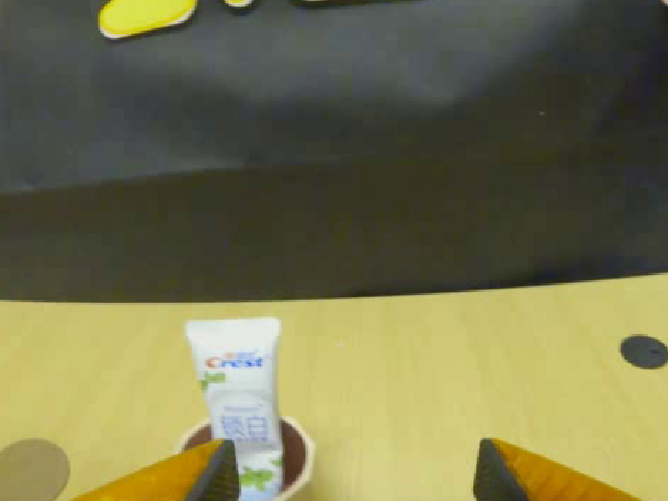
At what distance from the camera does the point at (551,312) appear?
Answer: 0.450 m
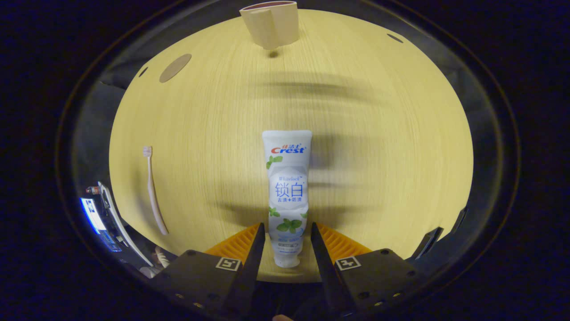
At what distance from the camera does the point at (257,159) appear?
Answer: 0.152 m
